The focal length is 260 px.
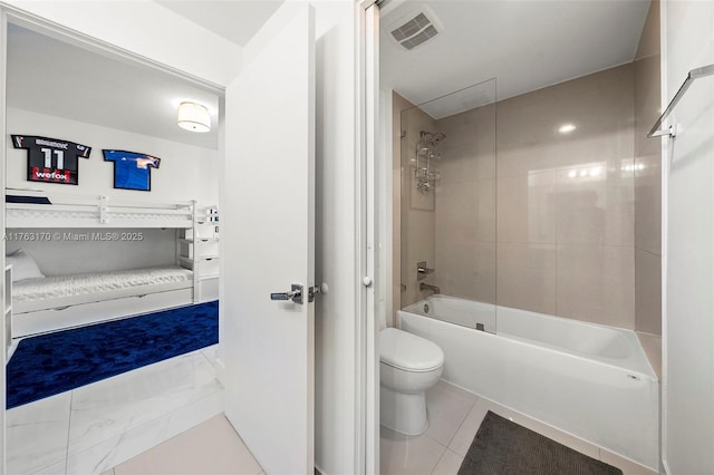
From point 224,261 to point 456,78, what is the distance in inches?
83.3

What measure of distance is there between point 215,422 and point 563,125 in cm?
314

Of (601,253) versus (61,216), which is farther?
(61,216)

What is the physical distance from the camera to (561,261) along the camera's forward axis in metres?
2.00

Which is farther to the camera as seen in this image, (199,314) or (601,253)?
(199,314)

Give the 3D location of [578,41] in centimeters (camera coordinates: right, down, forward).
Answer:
(135, -119, 156)

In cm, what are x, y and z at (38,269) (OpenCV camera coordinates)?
(-373, 37, 300)

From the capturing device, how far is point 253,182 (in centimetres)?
121

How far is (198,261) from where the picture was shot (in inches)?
147

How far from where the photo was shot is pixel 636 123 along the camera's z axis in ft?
5.51

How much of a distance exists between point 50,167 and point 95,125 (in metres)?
0.72

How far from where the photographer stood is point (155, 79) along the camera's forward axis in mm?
2289

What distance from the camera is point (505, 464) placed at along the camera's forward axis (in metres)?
1.22

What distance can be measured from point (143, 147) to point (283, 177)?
3.93 m

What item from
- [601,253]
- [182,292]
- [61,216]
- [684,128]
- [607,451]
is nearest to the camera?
[684,128]

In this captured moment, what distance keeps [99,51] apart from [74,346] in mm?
2538

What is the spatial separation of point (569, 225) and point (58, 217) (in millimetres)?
4892

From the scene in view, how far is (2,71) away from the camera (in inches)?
37.6

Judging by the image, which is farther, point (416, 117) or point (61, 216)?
point (61, 216)

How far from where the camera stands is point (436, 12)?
4.36 ft

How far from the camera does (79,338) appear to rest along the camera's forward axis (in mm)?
2475

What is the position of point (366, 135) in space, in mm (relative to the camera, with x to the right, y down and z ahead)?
(36, -385, 966)

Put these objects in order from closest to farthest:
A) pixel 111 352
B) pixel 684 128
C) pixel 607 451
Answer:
pixel 684 128
pixel 607 451
pixel 111 352
